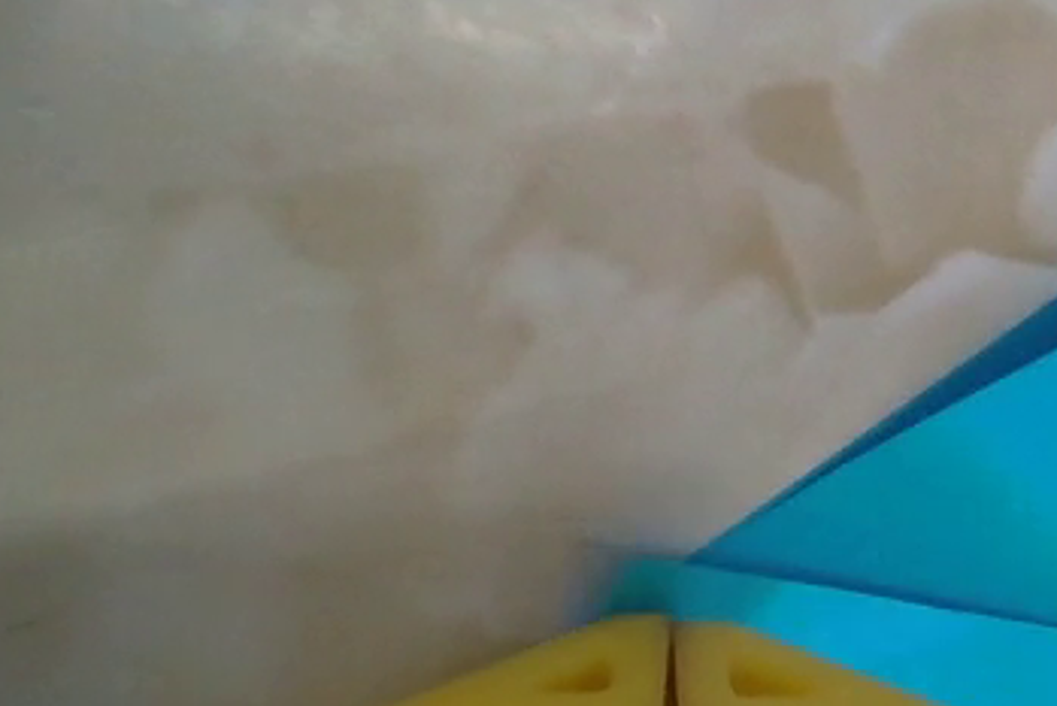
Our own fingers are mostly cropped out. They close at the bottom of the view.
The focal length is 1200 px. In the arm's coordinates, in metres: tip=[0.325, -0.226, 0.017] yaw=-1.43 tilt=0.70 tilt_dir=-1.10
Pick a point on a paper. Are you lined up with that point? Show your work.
Paper: at (1049, 489)
Going straight down, the gripper lands at: (642, 654)
Gap right in the picture ~ 0.052 m
Gap up in the picture ~ 0.001 m
Picture right, in the arm's axes = (cos(yaw), sin(yaw)) = (cos(-1.43), sin(-1.43)) = (0.140, -0.990)
Picture up, in the arm's axes = (-sin(yaw), cos(yaw)) = (0.990, 0.140)
Move = gap right * picture right + gap up * picture up = 0.052 * (0.140, -0.990) + 0.001 * (0.990, 0.140) = (0.008, -0.051) m
Target = tip + move = (0.325, -0.226) + (0.008, -0.051) = (0.333, -0.277) m
Length of the move = sqrt(0.008**2 + (-0.051)**2) = 0.052 m
Lined up (within 0.02 m)? 0.052 >= 0.02, so no
